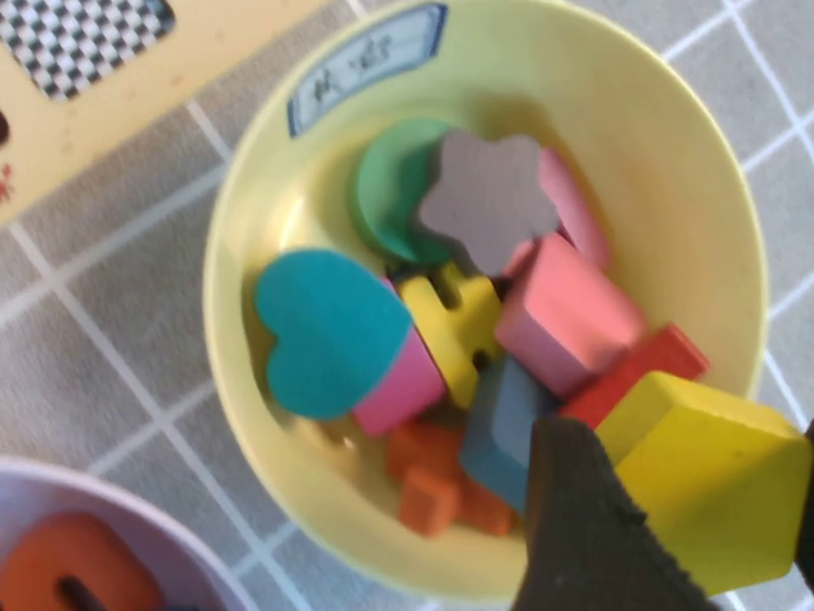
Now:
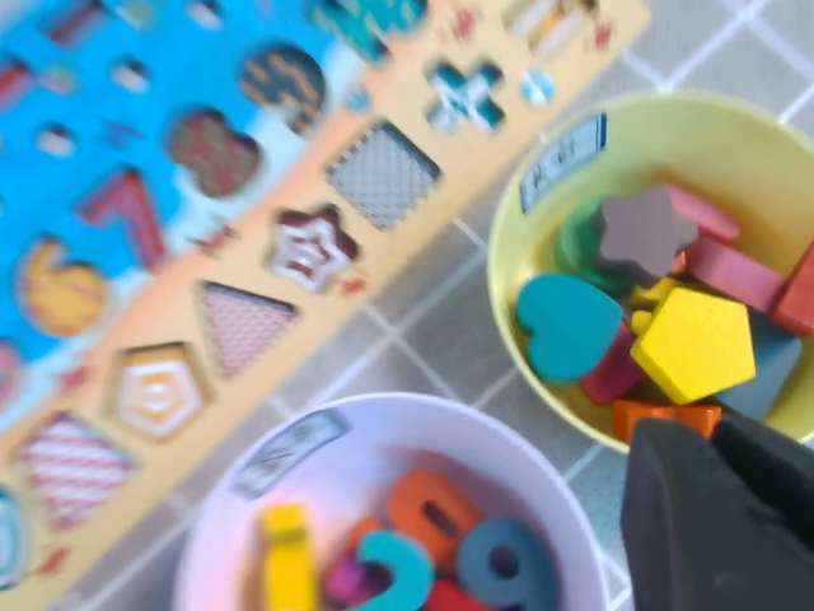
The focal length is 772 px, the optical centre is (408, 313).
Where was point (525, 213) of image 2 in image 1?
[295, 137]
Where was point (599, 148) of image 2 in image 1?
[428, 55]
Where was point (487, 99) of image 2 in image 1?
out of view
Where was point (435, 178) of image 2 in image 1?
[164, 26]
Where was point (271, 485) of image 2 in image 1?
out of view
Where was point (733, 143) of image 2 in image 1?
[623, 93]
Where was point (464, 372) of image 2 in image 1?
[167, 355]
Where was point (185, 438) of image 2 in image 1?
out of view
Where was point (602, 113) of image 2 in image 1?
[441, 4]
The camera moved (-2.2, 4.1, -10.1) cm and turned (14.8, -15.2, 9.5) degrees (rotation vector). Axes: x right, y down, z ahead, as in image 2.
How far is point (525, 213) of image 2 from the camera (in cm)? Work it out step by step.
Match in image 1: (295, 137)
Lens distortion: small
Corrected for the turn = (295, 137) rotated by (-14.8, 15.2, -9.5) degrees = (491, 344)
Disparity in y = 344 - 213 = 131 px
Pixels from centre = 344 - 313 = 31 px
Depth = (focal length · move down - pixels from centre · move ahead) / disparity = (772 · 4.1 - 31 · (-10.1)) / 131 = (3165.2 - (-313.1)) / 131 = 3478.3 / 131 = 26.6 cm
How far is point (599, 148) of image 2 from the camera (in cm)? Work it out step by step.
Match in image 1: (428, 55)
Lens distortion: small
Corrected for the turn = (428, 55) rotated by (-14.8, 15.2, -9.5) degrees = (606, 242)
Disparity in y = 242 - 148 = 94 px
Pixels from centre = 242 - 313 = -71 px
Depth = (focal length · move down - pixels from centre · move ahead) / disparity = (772 · 4.1 - (-71) · (-10.1)) / 94 = (3165.2 - 717.1) / 94 = 2448.1 / 94 = 26.0 cm
